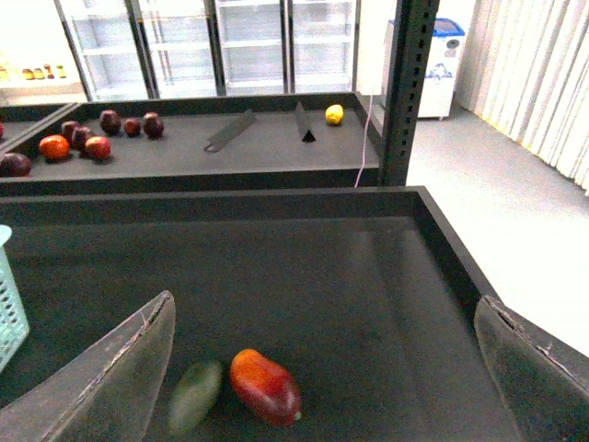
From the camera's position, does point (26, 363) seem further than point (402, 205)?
No

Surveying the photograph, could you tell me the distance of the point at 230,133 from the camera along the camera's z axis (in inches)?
52.00

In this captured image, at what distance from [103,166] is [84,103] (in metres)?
0.549

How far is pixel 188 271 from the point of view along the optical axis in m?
0.724

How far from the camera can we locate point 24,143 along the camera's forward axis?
46.68 inches

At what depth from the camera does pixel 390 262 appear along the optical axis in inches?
29.03

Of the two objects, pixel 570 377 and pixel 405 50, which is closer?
pixel 570 377

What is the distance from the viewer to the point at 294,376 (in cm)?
52.0

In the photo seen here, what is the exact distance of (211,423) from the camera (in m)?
0.464

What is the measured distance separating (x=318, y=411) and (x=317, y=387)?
0.113 ft

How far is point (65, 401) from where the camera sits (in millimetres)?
62

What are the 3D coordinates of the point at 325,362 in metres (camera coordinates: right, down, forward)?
(0.045, 0.203, 0.541)

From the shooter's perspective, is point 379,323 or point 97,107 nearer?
point 379,323

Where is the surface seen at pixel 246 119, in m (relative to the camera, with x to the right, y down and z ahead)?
(-0.189, -0.415, 1.430)

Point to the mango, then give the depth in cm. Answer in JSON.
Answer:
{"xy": [265, 386], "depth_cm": 46.1}

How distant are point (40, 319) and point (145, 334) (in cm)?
68.5

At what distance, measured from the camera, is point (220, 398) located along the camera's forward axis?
49.2 cm

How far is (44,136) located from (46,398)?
1.514m
